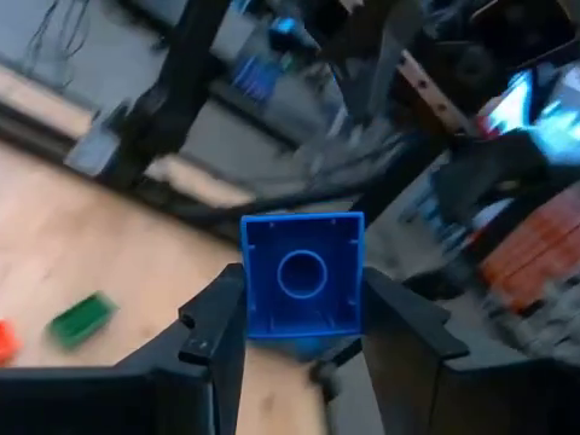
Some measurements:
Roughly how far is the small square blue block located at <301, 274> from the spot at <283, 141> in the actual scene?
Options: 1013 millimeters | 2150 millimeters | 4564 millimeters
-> 1013 millimeters
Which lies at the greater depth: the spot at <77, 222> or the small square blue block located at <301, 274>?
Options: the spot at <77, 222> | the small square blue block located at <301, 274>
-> the spot at <77, 222>
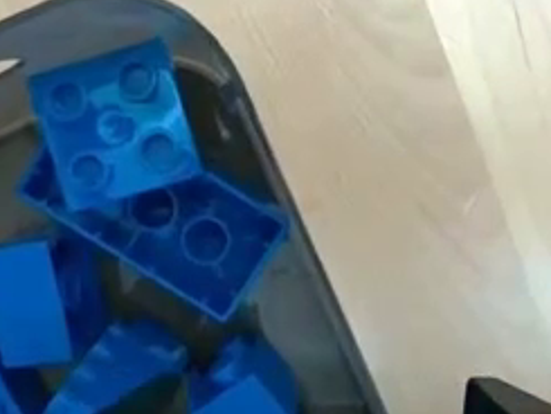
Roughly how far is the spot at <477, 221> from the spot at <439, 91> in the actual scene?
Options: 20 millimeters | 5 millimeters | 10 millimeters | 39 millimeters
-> 39 millimeters
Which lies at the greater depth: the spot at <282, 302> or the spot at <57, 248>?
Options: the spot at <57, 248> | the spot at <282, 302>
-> the spot at <282, 302>
